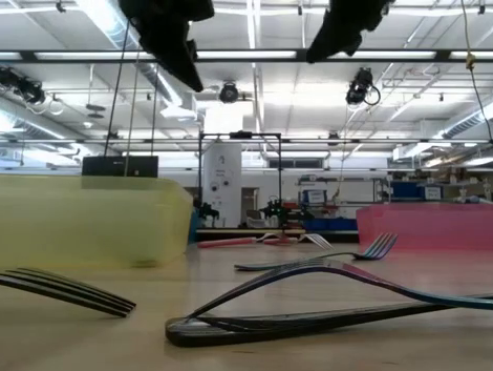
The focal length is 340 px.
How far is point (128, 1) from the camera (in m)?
0.371
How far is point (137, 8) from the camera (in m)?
0.371
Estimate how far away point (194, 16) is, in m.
0.481
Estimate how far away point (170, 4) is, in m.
0.437
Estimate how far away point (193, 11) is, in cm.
46.9
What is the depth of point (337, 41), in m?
0.402
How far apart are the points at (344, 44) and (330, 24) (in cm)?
4.4
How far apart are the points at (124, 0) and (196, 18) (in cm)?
13.5
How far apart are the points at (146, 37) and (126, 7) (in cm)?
9.0
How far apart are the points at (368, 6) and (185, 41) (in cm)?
22.8
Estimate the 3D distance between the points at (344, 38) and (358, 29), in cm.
1.7
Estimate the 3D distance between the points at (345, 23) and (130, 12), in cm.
24.2
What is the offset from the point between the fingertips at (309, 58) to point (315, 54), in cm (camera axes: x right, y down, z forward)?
0.5, 0.0, -1.3
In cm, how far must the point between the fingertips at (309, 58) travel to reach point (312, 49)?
1.4
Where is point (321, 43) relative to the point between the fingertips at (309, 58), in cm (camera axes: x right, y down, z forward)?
1.1, -1.1, -1.6
